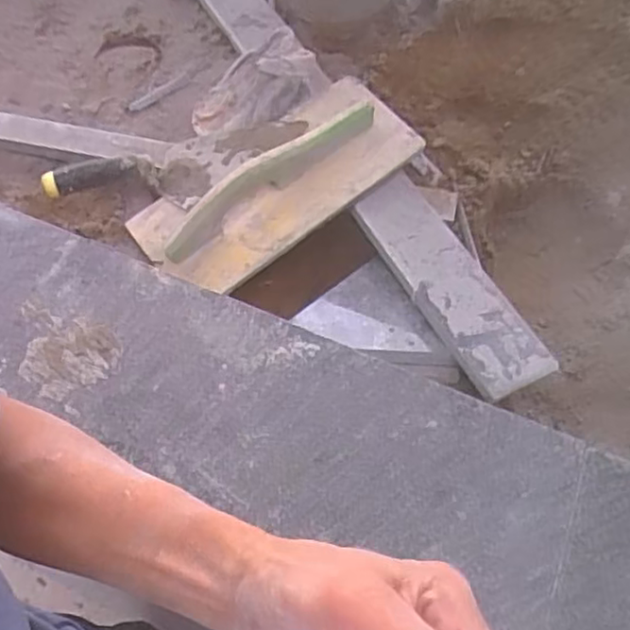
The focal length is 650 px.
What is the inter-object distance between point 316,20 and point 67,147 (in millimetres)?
398

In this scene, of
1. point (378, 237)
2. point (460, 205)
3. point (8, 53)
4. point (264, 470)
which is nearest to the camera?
point (264, 470)

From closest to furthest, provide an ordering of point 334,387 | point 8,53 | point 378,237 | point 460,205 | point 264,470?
1. point 264,470
2. point 334,387
3. point 378,237
4. point 460,205
5. point 8,53

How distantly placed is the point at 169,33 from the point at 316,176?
41.8 centimetres

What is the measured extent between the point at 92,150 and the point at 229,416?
467 millimetres

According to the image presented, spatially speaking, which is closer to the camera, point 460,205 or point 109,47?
point 460,205

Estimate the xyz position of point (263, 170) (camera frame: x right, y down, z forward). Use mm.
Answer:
(-61, -161, 745)

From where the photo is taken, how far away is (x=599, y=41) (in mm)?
980

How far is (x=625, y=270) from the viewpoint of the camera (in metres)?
0.792

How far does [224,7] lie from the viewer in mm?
984

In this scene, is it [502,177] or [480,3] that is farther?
[480,3]

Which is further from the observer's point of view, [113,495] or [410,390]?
[410,390]

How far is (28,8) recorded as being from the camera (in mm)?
1060

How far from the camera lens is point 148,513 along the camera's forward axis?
1.061 ft

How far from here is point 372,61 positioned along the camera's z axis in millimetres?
945

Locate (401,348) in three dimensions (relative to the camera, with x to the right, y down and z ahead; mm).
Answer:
(88, 36, 695)

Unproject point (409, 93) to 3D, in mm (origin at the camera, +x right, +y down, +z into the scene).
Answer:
(122, -295, 914)

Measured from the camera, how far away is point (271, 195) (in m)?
0.762

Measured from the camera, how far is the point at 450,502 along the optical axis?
51.0 centimetres

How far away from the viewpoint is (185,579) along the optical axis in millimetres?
306

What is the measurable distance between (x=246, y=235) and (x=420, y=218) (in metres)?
0.199

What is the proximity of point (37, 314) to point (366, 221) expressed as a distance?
1.235 ft

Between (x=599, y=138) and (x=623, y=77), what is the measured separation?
11.7 centimetres
